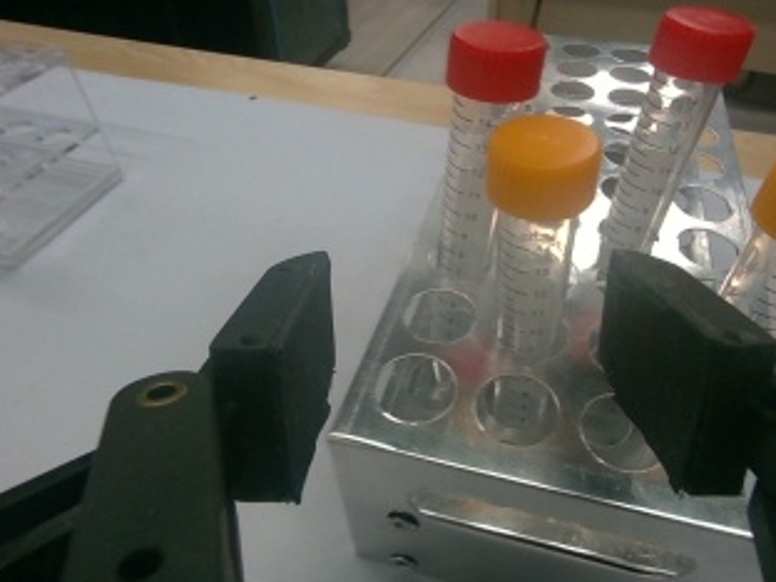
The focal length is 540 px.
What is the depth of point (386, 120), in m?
0.357
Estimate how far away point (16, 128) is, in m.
0.264
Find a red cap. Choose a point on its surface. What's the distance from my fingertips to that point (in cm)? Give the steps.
Where the fingertips would meet: at (472, 330), depth ≈ 11.2 cm
Red cap: at (498, 48), depth ≈ 11.0 cm
Forward = object depth - fingertip depth = 11.0 - 11.2 = -0.2 cm
Right of the fingertips ≈ 0.5 cm
Down from the fingertips ≈ -5.7 cm
Distance = sqrt(forward^2 + right^2 + down^2) = sqrt((-0.2)^2 + 0.5^2 + (-5.7)^2) = 5.7 cm
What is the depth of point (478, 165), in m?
0.130
